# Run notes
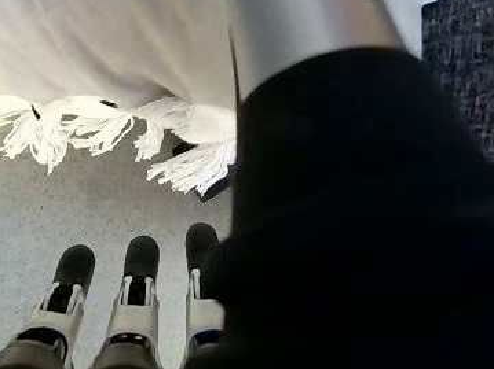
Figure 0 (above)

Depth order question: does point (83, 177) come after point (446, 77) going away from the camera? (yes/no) Yes.
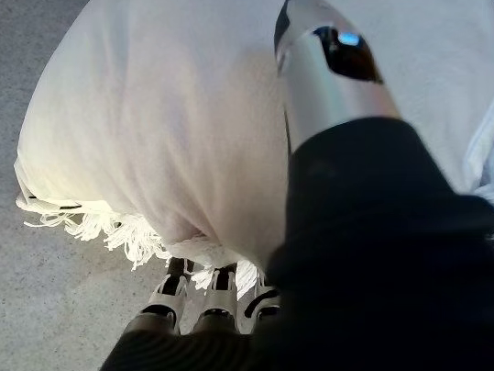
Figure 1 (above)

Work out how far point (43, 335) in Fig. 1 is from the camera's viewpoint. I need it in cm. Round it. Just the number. 27
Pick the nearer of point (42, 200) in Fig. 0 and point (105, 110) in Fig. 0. point (105, 110) in Fig. 0
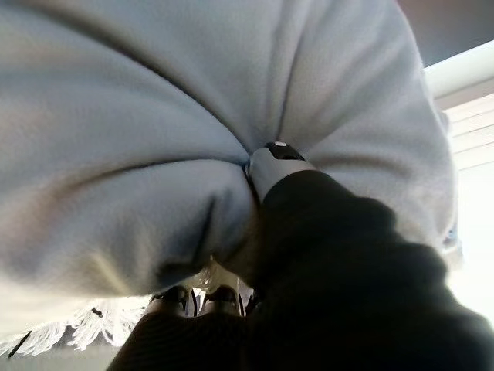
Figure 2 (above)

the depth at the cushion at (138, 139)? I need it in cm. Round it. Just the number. 7
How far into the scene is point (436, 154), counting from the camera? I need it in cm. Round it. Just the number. 10
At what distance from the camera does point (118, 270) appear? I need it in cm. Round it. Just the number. 7
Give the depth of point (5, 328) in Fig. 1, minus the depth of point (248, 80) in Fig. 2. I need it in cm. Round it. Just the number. 16
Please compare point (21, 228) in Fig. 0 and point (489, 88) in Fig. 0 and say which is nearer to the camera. point (489, 88) in Fig. 0
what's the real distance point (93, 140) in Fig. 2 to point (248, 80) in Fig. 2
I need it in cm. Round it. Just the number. 6
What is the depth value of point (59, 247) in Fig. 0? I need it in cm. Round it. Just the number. 36
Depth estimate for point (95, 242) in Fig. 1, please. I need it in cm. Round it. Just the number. 30
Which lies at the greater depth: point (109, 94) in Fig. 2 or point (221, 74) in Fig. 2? point (221, 74) in Fig. 2
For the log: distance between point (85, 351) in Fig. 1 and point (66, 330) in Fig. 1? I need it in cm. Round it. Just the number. 3
